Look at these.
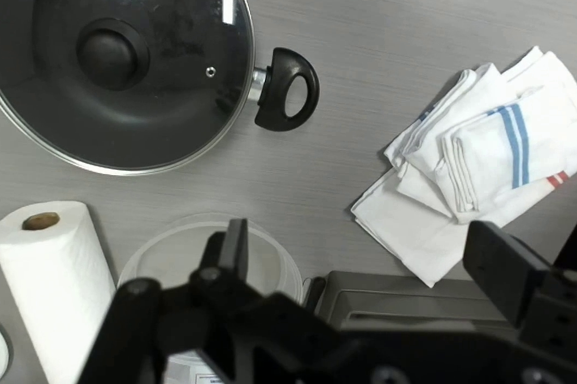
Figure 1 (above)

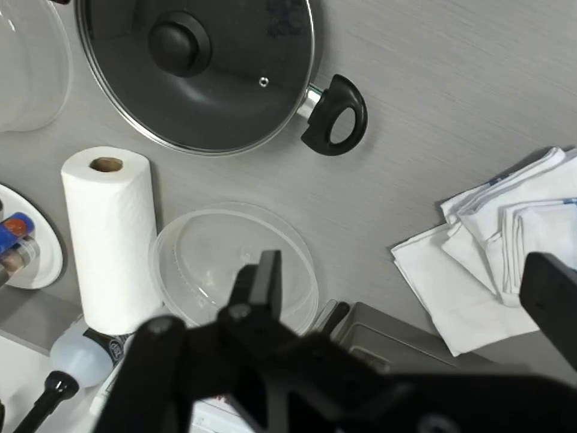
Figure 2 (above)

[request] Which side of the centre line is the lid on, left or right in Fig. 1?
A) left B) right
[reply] A)
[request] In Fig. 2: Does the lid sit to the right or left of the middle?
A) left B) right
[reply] A)
